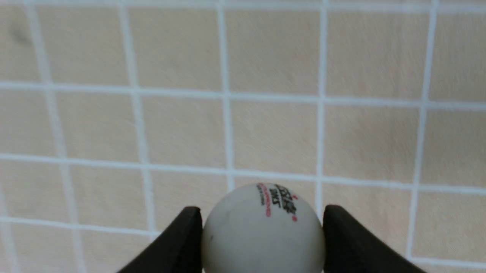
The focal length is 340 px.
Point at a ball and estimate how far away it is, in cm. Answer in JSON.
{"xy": [264, 234], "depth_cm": 9.5}
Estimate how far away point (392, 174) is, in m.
0.181
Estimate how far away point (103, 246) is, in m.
0.217
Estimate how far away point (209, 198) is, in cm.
19.8
